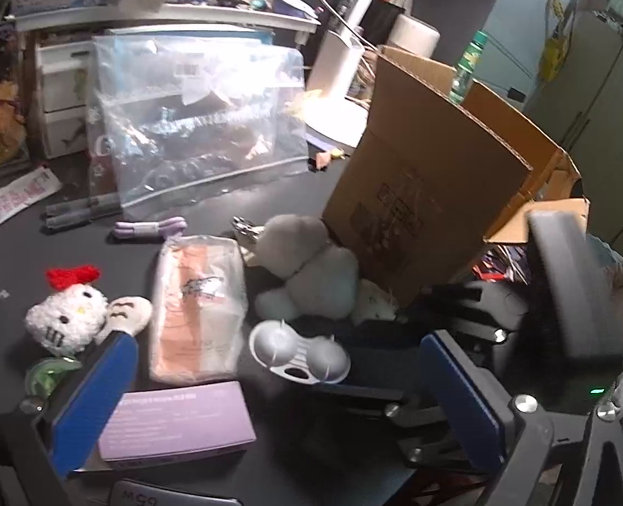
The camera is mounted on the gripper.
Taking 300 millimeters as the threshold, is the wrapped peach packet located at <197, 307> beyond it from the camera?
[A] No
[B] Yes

A

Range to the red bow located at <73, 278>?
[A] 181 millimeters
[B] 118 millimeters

A

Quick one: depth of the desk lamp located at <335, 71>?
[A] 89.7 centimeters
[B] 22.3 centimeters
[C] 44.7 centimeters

C

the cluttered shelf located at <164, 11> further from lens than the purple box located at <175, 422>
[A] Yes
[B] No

A

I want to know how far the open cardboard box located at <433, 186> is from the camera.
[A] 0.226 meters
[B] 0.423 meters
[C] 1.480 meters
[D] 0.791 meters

A

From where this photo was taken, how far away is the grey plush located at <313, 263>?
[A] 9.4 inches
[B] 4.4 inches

A

